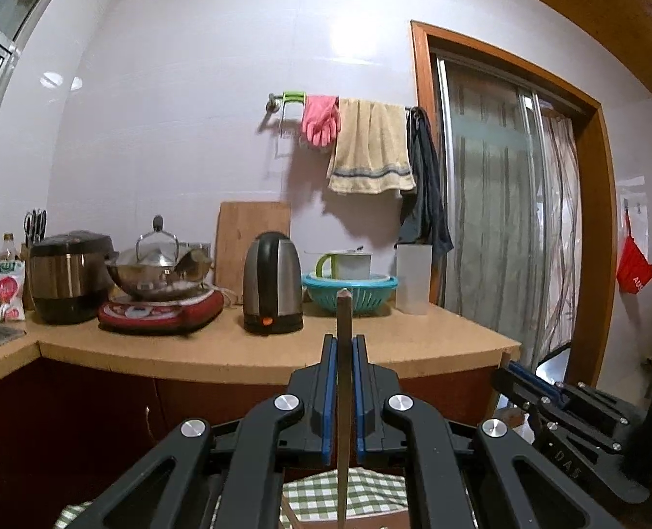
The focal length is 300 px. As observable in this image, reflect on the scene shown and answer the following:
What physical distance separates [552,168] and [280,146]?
167.9 centimetres

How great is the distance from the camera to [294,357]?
53.4 cm

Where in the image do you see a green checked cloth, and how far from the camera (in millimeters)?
[376,491], 412 millimeters

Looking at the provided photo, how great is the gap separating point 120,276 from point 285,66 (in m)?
0.977

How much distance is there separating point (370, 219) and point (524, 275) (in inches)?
41.69

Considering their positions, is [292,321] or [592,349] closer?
[292,321]

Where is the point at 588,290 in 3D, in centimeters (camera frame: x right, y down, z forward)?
(180.4, 17.4, 146.7)

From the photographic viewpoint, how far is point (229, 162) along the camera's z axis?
3.345ft

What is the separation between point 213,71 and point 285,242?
2.893 ft

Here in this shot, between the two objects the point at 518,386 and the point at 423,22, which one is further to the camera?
the point at 423,22

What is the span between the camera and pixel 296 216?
1061mm

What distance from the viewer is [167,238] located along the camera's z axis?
643mm

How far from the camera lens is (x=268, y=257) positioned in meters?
0.628

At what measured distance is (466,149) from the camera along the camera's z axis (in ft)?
4.563

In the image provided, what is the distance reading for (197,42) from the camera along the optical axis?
37.76 inches

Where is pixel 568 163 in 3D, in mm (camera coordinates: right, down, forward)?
(1654, -718, 1473)

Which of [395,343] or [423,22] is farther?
[423,22]

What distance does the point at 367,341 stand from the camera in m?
0.636

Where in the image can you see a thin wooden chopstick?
(344, 424)
